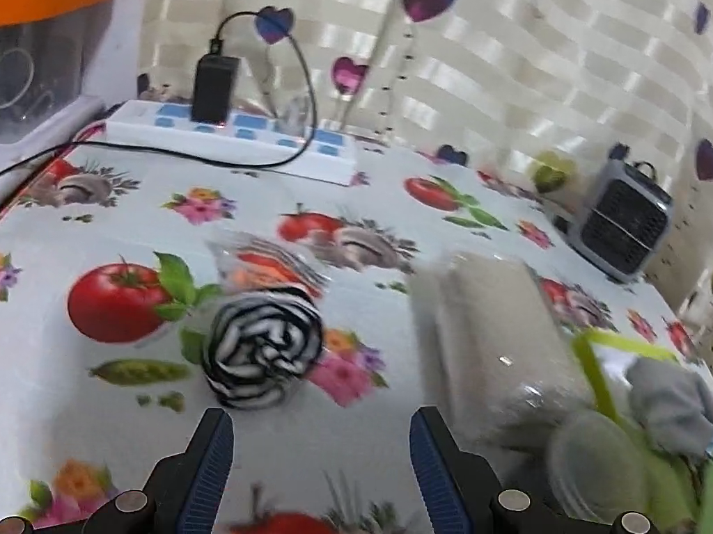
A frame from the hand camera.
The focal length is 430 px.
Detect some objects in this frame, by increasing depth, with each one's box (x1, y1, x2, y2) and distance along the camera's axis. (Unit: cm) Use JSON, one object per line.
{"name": "clear plastic container", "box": [546, 410, 648, 524], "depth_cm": 16.7}
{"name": "clear plastic packaged bag", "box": [435, 253, 594, 449], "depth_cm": 20.5}
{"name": "black power adapter", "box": [190, 38, 240, 125], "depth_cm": 35.5}
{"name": "white power strip", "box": [106, 100, 358, 186], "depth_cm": 40.0}
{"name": "gray portable fan", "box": [567, 145, 673, 282], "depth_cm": 41.2}

